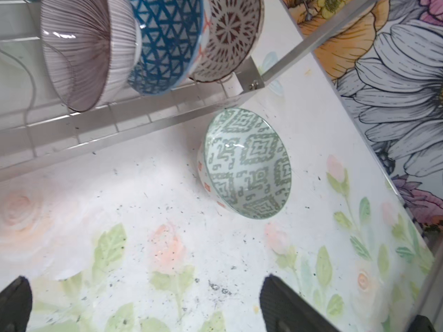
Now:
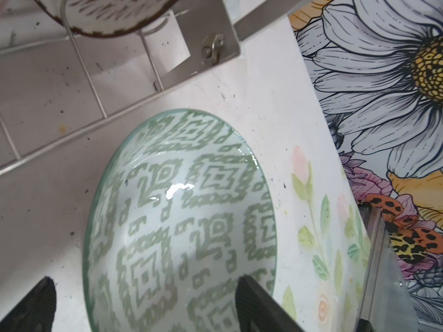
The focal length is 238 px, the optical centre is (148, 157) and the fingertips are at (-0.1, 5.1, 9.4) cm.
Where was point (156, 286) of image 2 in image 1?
[226, 195]
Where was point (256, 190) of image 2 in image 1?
[279, 151]
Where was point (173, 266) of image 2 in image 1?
[235, 190]
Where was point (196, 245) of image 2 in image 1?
[248, 183]
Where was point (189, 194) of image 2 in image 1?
[244, 158]
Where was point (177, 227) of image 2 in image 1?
[237, 174]
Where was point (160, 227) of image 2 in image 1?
[228, 172]
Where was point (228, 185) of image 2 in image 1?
[264, 151]
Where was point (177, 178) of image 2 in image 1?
[237, 148]
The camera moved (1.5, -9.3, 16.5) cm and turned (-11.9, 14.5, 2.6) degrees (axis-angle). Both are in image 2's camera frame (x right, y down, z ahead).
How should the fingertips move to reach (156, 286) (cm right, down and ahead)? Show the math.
Same point in image 1: (226, 195)
Lens distortion: small
With the camera's turn undone = (226, 195) rotated by (11.9, -14.5, -2.6) degrees = (163, 142)
Parallax in y = 142 - 286 = -144 px
Pixels from centre = 142 - 157 = -15 px
Depth = (focal length × move down - pixels from centre × move ahead) / parallax = (238 × (-9.3) - (-15) × 16.5) / (-144) = (-2213.4 - (-247.5)) / (-144) = -1965.9 / (-144) = 13.7 cm
Right of the camera ≈ 0.5 cm
Down from the camera ≈ 7.0 cm
Offset = (right, down, depth) - fingertips = (0.5, 7.0, 13.7) - (-0.1, 5.1, 9.4) = (0.6, 1.9, 4.3) cm
If I closed now, would that point be between the fingertips? no
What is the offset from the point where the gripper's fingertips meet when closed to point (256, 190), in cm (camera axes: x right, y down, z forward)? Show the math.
Same point in image 1: (279, 151)
Lens distortion: small
With the camera's turn undone = (279, 151) rotated by (11.9, -14.5, -2.6) degrees = (210, 99)
Parallax in y = 99 - 190 = -91 px
Pixels from centre = 99 - 157 = -58 px
Depth = (focal length × move down - pixels from centre × move ahead) / parallax = (238 × (-9.3) - (-58) × 16.5) / (-91) = (-2213.4 - (-957)) / (-91) = -1256.4 / (-91) = 13.8 cm
Right of the camera = (x - centre x) × depth / focal length = (256 - 148) × 13.8 / 238 = 6.3 cm
Down from the camera = (y - centre y) × depth / focal length = (190 - 157) × 13.8 / 238 = 1.9 cm
Offset = (right, down, depth) - fingertips = (6.3, 1.9, 13.8) - (-0.1, 5.1, 9.4) = (6.4, -3.2, 4.4) cm
If I closed now, would that point be between the fingertips? no
